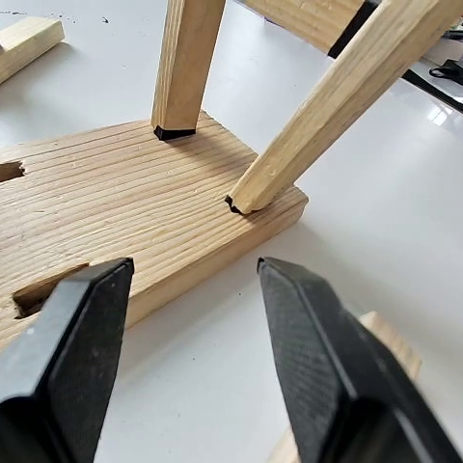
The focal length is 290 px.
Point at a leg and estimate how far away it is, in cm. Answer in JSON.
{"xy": [401, 29], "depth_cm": 11.0}
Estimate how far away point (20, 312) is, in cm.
12.4
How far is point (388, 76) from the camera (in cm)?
12.2
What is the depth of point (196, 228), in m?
0.170
